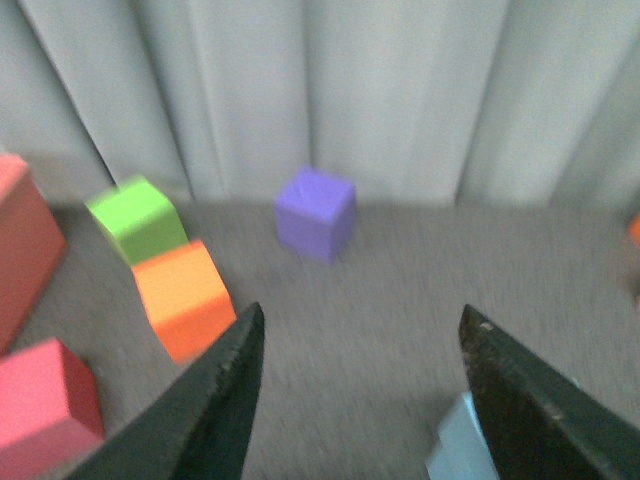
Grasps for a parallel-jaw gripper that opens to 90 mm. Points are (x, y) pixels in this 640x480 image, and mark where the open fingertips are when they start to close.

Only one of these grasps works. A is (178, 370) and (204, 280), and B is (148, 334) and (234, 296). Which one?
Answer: B

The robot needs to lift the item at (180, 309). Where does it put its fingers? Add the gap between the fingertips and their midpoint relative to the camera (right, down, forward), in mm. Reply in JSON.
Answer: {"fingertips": [[140, 325], [234, 285]], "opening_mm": 82, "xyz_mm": [-109, 50, 335]}

